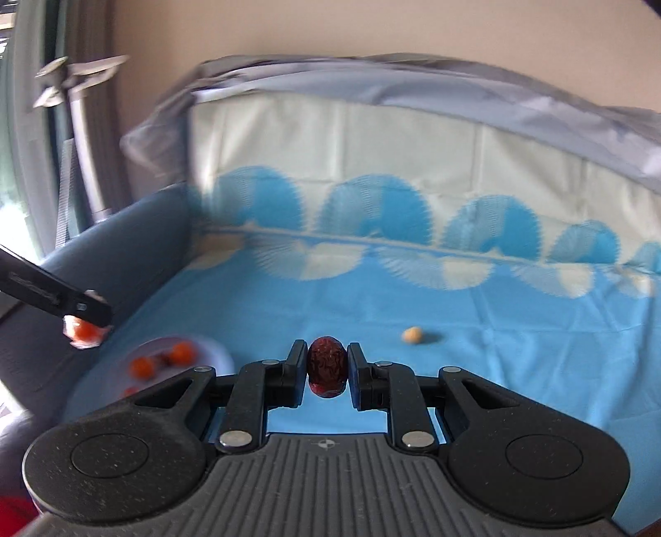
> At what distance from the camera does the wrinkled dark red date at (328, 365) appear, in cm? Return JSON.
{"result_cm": 12.6}
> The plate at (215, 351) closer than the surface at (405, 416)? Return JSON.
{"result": false}
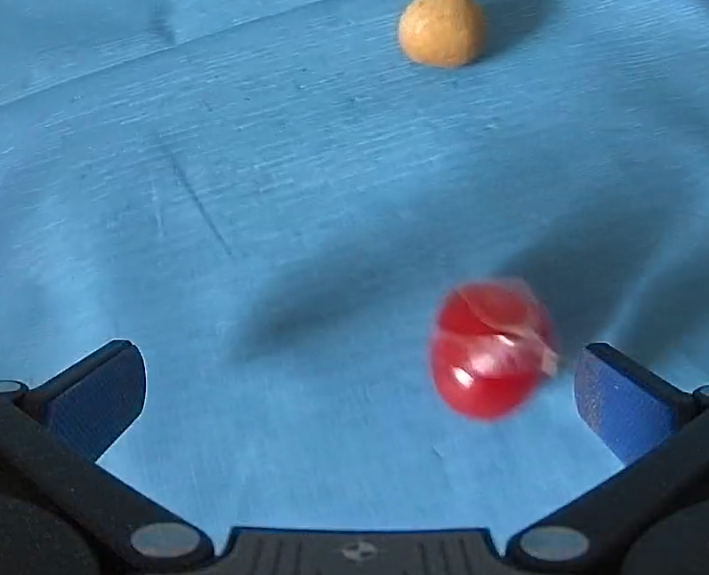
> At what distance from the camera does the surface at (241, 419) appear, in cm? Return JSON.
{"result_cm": 16.4}
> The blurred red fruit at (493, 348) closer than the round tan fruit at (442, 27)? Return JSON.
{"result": true}
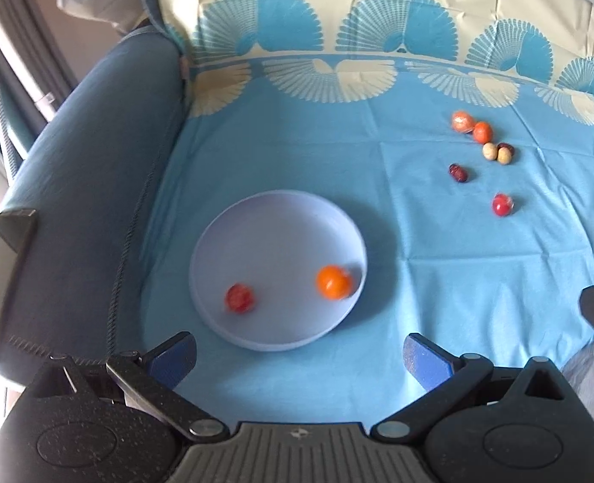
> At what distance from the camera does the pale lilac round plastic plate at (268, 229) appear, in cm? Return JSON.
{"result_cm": 39.6}
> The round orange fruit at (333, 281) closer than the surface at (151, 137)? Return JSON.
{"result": true}
